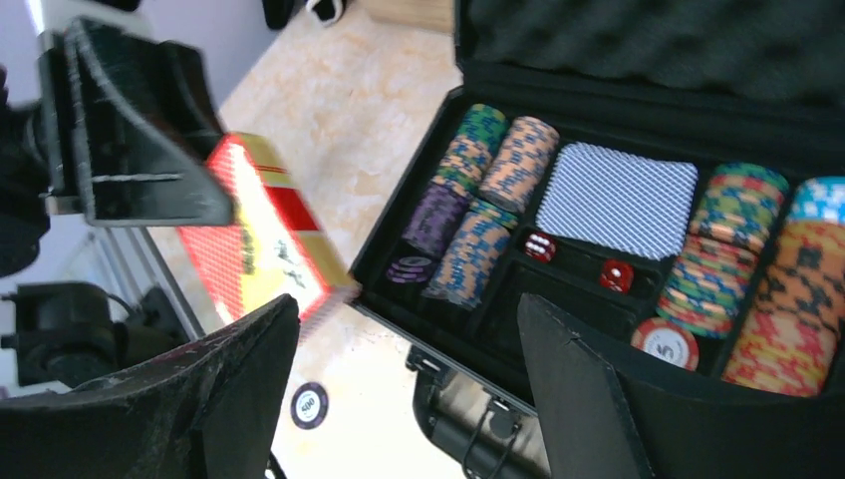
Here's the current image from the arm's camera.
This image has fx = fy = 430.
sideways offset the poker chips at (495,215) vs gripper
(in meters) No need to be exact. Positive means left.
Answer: -0.06
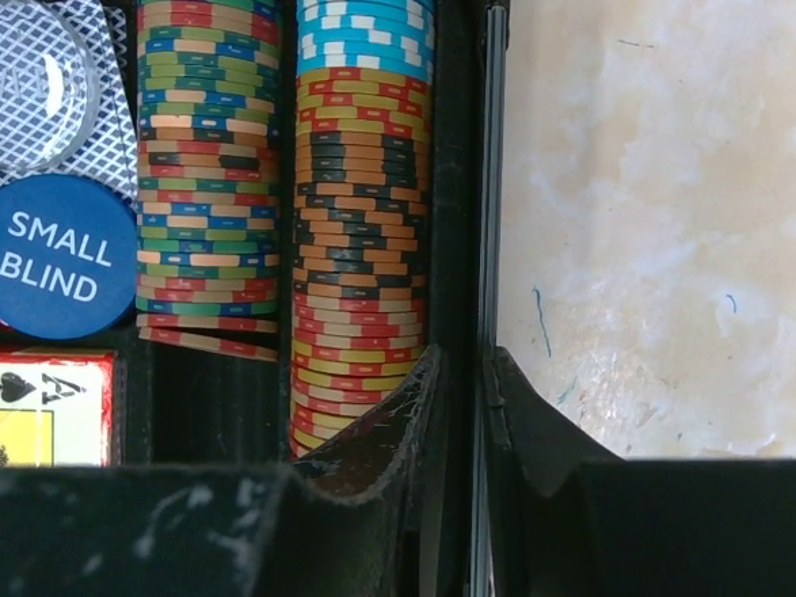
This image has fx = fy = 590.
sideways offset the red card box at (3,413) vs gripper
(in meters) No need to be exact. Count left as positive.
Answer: 0.14
